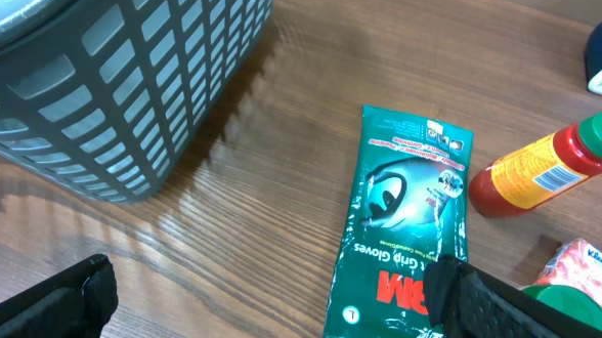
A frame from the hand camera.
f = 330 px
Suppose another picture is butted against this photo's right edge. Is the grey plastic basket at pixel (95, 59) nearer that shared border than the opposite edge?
no

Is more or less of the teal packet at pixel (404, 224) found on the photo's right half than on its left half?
more

